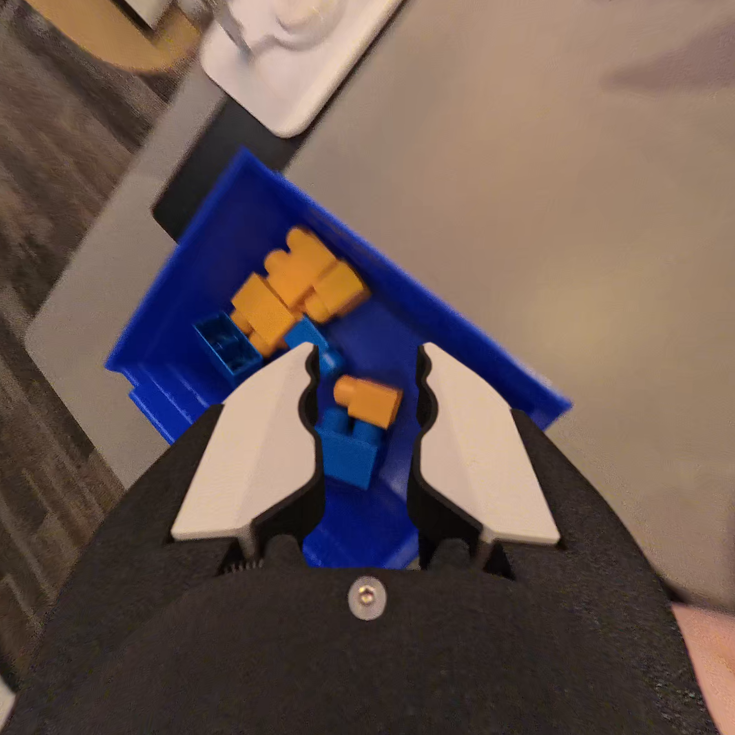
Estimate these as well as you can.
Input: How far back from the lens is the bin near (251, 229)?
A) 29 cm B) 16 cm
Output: A
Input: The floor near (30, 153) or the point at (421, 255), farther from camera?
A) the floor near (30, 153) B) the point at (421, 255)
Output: A
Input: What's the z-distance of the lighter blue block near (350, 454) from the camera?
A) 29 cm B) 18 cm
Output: A
